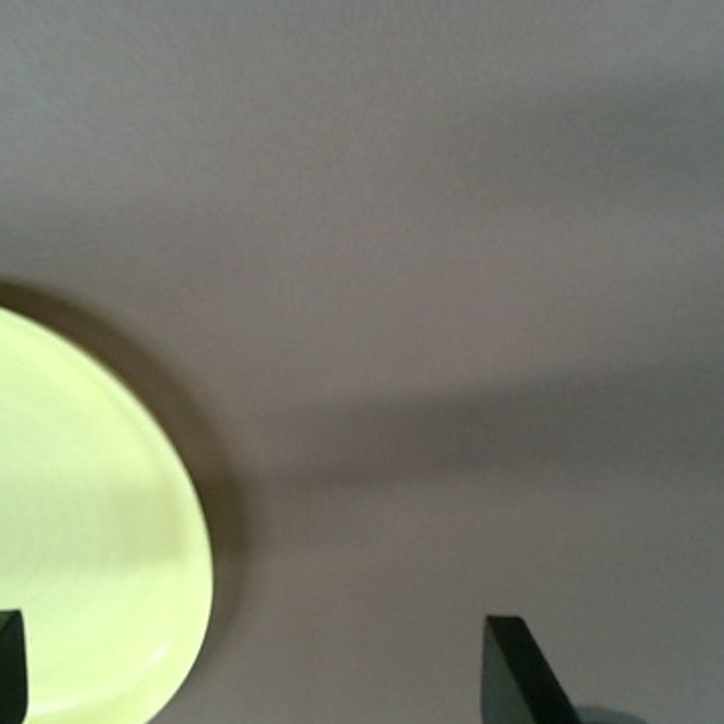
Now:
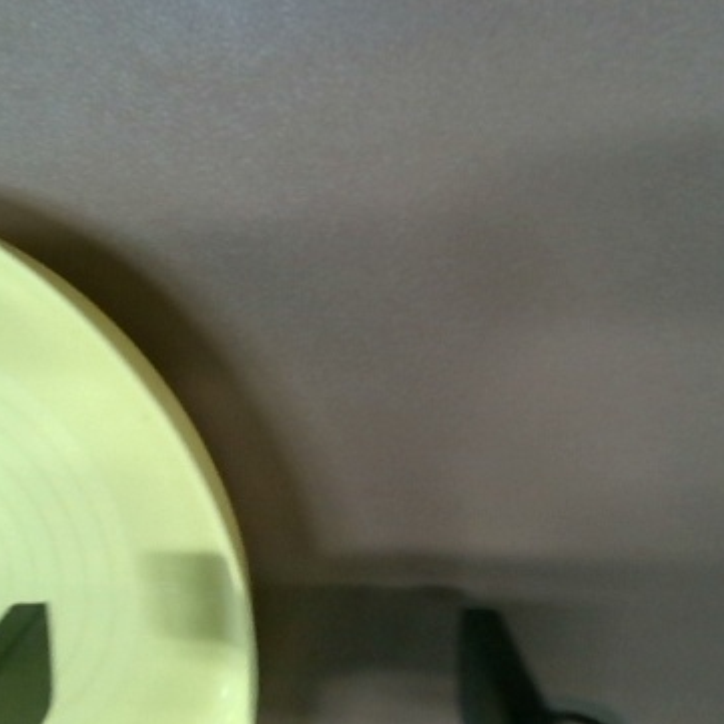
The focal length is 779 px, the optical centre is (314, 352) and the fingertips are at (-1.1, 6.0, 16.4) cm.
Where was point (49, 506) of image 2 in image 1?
[53, 481]
